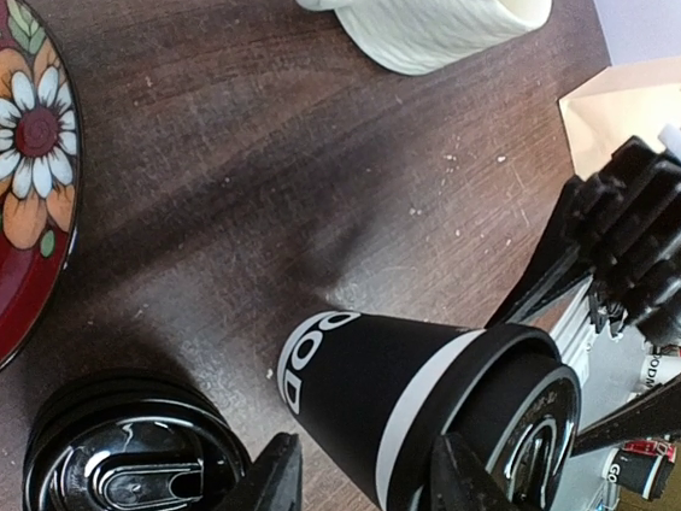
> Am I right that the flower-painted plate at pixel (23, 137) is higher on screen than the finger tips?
Yes.
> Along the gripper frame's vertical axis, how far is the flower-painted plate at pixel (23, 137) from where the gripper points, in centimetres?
Go 7.7 cm up.
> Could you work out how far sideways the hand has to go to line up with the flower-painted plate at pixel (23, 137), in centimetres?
Close to 12.5 cm left.
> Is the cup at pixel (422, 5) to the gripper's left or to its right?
It's right for the cup at pixel (422, 5).
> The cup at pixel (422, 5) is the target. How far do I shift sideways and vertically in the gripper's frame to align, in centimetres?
Shift 2.5 cm right and 11.8 cm up.
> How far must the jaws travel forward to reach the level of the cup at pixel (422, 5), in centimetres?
I'd say 12.9 cm.
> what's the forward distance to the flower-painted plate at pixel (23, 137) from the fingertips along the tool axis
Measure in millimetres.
Approximately 50 mm.
